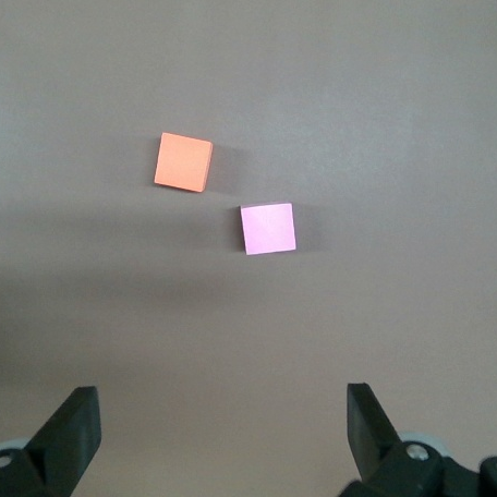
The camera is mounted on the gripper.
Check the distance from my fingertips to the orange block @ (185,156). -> 0.383 m
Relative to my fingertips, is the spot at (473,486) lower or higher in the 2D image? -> lower
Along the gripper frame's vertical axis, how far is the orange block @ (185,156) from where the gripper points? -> 0.116 m up
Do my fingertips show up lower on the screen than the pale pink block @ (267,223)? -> yes
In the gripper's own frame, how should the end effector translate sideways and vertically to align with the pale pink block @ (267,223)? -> 0.033 m to the right, 0.034 m up
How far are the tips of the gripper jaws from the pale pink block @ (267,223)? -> 0.366 m
